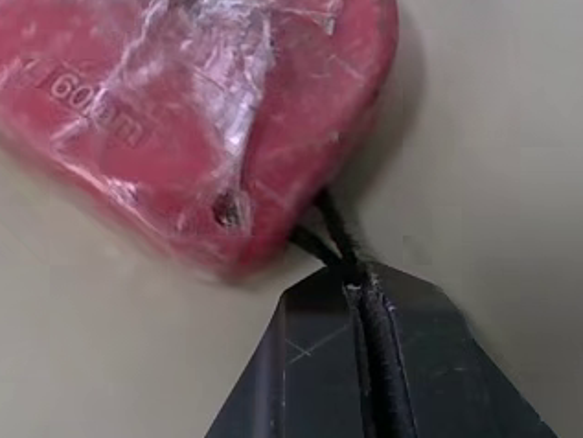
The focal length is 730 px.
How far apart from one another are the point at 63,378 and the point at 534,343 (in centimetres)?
6.1

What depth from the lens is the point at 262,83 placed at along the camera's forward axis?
94 mm

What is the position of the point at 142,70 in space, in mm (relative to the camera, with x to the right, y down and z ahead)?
(-20, -19, 95)

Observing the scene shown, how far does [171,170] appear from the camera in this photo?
91 mm

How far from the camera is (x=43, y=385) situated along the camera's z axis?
0.09 m

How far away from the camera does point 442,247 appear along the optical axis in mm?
98

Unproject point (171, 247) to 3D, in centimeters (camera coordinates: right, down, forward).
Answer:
(-1.5, 0.4, 9.2)

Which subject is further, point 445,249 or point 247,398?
point 445,249

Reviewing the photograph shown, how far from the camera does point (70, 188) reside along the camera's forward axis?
0.10 metres

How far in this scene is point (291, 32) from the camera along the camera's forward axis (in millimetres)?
97

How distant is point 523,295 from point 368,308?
23mm

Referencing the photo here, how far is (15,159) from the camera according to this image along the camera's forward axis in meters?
0.10

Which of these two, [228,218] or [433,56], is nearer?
[228,218]

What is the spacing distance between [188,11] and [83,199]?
29 mm

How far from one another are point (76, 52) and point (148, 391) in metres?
0.04

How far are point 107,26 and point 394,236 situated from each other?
1.88 inches

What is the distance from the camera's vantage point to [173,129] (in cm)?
9.2

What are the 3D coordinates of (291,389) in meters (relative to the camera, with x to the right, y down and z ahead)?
(0.000, 0.016, 0.068)

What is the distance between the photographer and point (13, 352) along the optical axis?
94mm

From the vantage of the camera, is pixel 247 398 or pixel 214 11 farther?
pixel 214 11

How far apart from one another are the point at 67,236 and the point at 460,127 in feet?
0.19
